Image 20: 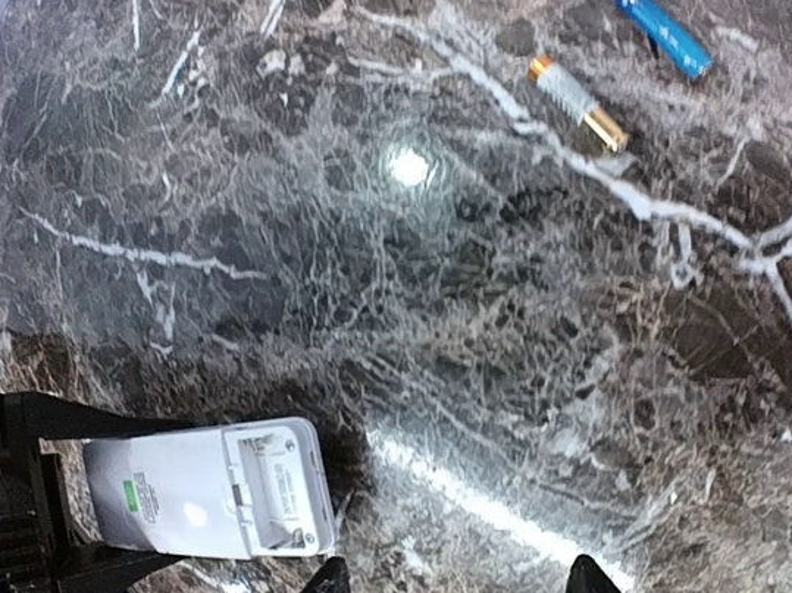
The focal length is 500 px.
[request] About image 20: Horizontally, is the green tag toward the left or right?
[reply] Left
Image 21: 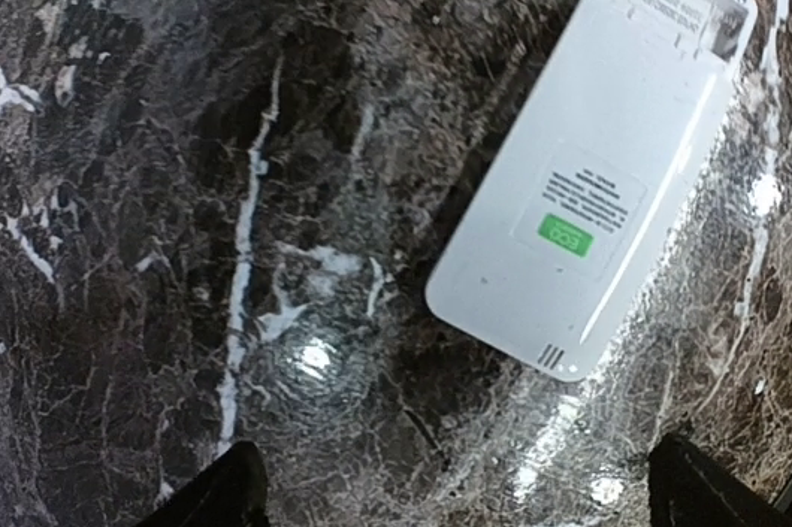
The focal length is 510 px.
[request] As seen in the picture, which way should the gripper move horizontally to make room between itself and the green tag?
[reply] Left
